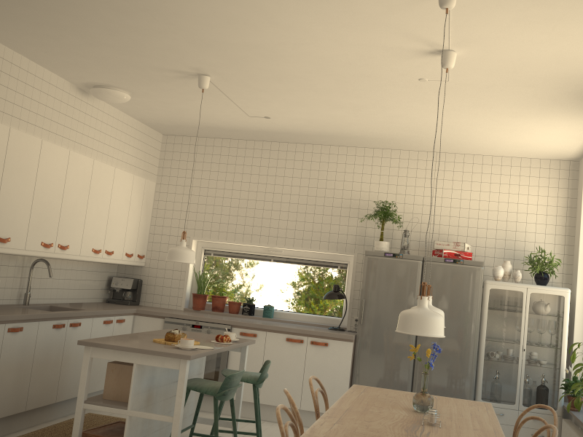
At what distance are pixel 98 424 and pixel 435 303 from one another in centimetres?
318

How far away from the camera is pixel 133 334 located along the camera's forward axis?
4979mm

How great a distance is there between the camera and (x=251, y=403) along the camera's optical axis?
6.44 metres

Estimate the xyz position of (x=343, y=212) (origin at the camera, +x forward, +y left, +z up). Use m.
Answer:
(6.95, -0.56, 0.07)

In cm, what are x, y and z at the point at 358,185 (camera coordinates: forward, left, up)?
(694, -73, 36)

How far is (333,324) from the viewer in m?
6.98

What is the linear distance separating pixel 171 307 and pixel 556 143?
437cm

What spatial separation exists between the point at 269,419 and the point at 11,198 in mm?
3146

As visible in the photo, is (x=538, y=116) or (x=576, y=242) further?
(x=576, y=242)

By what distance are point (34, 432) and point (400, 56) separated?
13.0 feet

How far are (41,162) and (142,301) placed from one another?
243 centimetres

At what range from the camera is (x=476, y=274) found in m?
6.05

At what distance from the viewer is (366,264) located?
6312 millimetres

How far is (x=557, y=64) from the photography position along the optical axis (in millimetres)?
3917

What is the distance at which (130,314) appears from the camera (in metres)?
6.71

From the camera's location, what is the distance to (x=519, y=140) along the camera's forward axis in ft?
19.3

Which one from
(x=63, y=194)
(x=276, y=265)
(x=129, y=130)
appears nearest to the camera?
(x=63, y=194)

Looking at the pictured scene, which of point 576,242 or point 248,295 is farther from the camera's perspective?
point 248,295

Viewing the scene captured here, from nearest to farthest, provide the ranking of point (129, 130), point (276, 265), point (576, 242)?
point (576, 242), point (129, 130), point (276, 265)

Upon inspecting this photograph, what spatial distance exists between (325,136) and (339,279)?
1.57 metres

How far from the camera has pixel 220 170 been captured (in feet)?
24.1

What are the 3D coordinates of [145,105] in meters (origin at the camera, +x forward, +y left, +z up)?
(6.26, 1.40, 1.08)
